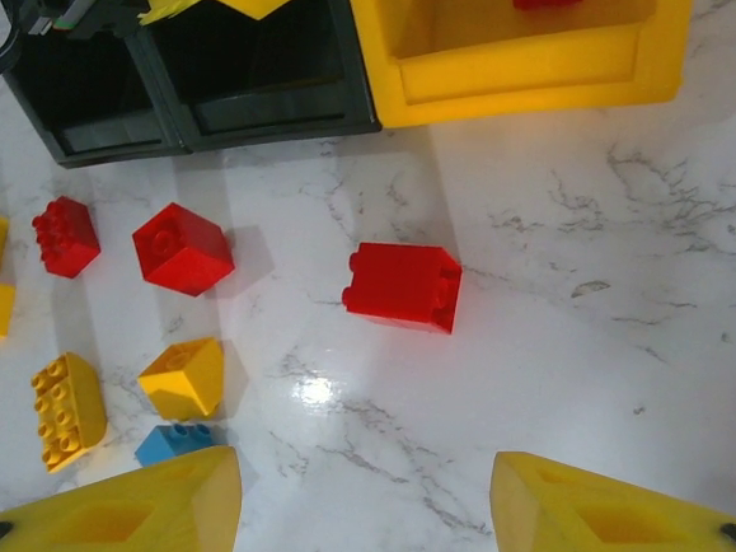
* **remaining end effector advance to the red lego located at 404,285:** 116mm
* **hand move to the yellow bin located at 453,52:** Right 35mm, up 72mm, forward 157mm
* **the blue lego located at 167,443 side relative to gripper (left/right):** Left
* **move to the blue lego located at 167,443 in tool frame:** Left 95mm, down 96mm, forward 113mm
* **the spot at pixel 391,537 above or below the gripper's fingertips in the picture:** Below
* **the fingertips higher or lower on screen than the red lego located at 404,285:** Lower
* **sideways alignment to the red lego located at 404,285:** Right 15mm
